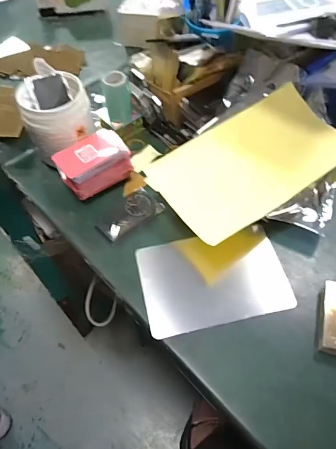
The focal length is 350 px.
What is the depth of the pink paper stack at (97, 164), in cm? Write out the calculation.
Edge pixels: (63, 182), (128, 147)
Actual span ≈ 10.6 cm
Apparent span = √((128 − 63)² + (182 − 147)²) = 74 px
Distance = focal length × actual span / apparent span = 350 × 10.6 / 74 = 50.1 cm
